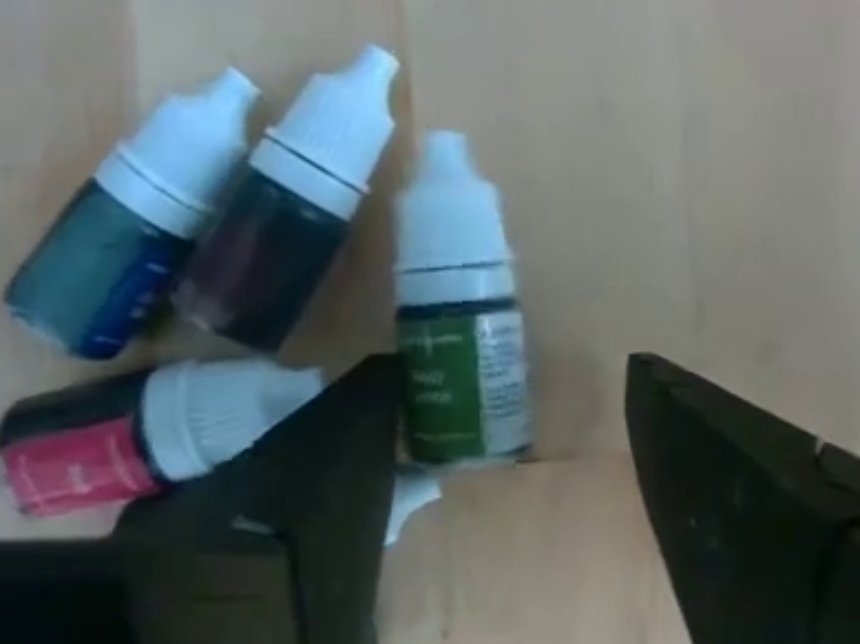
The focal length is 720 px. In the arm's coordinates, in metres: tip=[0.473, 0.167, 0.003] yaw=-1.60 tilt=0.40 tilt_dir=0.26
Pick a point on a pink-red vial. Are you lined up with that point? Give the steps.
Pink-red vial: at (118, 439)
Spot straight below the gripper: (527, 391)
Offset right in the picture ≈ -0.057 m
Offset up in the picture ≈ -0.006 m
Picture right, in the arm's axes = (cos(yaw), sin(yaw)) = (cos(-1.60), sin(-1.60)) = (-0.029, -1.000)
Picture up, in the arm's axes = (-sin(yaw), cos(yaw)) = (1.000, -0.029)
Move = offset right · picture right + offset up · picture up = -0.057 · (-0.029, -1.000) + (-0.006) · (1.000, -0.029) = (-0.004, 0.057) m
Target = tip + move = (0.473, 0.167) + (-0.004, 0.057) = (0.469, 0.224) m
Length of the move = √((-0.004)² + 0.057²) = 0.057 m
Lined up (within 0.02 m)? 0.057 ≥ 0.02, so no
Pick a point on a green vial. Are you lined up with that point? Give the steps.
Green vial: at (460, 357)
Spot straight below the gripper: (527, 391)
Offset right in the picture ≈ -0.008 m
Offset up in the picture ≈ 0.007 m
Picture right, in the arm's axes = (cos(yaw), sin(yaw)) = (cos(-1.60), sin(-1.60)) = (-0.029, -1.000)
Picture up, in the arm's axes = (-sin(yaw), cos(yaw)) = (1.000, -0.029)
Move = offset right · picture right + offset up · picture up = -0.008 · (-0.029, -1.000) + 0.007 · (1.000, -0.029) = (0.007, 0.008) m
Target = tip + move = (0.473, 0.167) + (0.007, 0.008) = (0.480, 0.175) m
Length of the move = √(0.007² + 0.008²) = 0.011 m
Lined up (within 0.02 m)? 0.011 < 0.02, so yes
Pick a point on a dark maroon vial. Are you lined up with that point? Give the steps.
Dark maroon vial: at (286, 229)
Spot straight below the gripper: (527, 391)
Offset right in the picture ≈ -0.034 m
Offset up in the picture ≈ 0.024 m
Picture right, in the arm's axes = (cos(yaw), sin(yaw)) = (cos(-1.60), sin(-1.60)) = (-0.029, -1.000)
Picture up, in the arm's axes = (-sin(yaw), cos(yaw)) = (1.000, -0.029)
Move = offset right · picture right + offset up · picture up = -0.034 · (-0.029, -1.000) + 0.024 · (1.000, -0.029) = (0.025, 0.033) m
Target = tip + move = (0.473, 0.167) + (0.025, 0.033) = (0.498, 0.200) m
Length of the move = √(0.025² + 0.033²) = 0.041 m
Lined up (within 0.02 m)? 0.041 ≥ 0.02, so no
